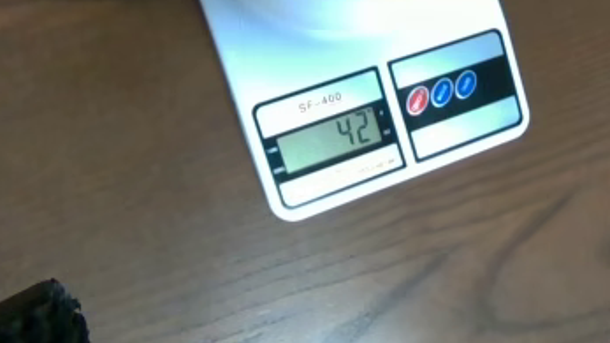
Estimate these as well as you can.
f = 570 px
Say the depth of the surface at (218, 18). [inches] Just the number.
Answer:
10.8
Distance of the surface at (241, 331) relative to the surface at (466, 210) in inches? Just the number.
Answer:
5.4
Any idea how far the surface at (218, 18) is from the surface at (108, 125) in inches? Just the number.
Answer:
3.0
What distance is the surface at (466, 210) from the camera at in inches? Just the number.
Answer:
12.6
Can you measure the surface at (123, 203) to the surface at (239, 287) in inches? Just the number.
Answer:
2.8
